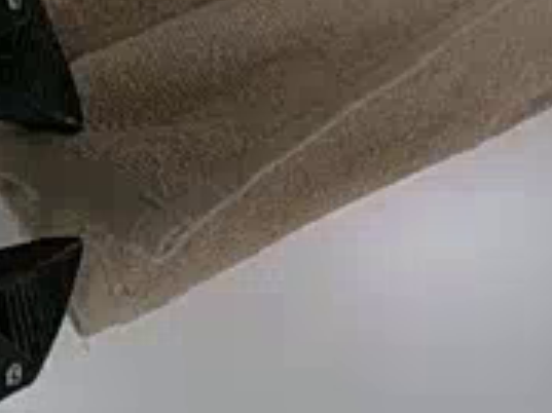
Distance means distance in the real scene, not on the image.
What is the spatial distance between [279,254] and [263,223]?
0.042 meters

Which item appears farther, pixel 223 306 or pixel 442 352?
pixel 442 352

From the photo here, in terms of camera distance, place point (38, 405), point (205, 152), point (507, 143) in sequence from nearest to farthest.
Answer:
point (205, 152), point (38, 405), point (507, 143)

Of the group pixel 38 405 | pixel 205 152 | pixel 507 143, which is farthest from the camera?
pixel 507 143

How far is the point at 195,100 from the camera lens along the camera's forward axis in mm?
249

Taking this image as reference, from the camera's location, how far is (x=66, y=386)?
28.4cm

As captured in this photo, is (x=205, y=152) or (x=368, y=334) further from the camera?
(x=368, y=334)

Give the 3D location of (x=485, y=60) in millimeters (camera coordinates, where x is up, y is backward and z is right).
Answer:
(65, -291, 93)

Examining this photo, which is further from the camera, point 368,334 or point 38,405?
point 368,334

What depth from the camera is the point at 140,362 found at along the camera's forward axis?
29.5 centimetres

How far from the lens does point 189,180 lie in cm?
23.9

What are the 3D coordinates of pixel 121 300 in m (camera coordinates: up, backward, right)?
(-0.033, -0.244, -0.055)

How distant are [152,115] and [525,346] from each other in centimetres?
28.9

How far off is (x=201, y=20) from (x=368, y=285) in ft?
0.520

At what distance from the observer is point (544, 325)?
1.351 ft

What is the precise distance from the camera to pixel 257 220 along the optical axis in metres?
0.262

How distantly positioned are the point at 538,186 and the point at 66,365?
253mm

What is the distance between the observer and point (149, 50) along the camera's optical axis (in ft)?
0.781

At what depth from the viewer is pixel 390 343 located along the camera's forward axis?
14.08 inches

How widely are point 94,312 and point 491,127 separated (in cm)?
19.0

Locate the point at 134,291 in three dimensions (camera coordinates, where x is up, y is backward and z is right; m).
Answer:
(-0.030, -0.244, -0.050)

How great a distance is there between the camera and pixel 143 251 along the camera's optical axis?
0.234m
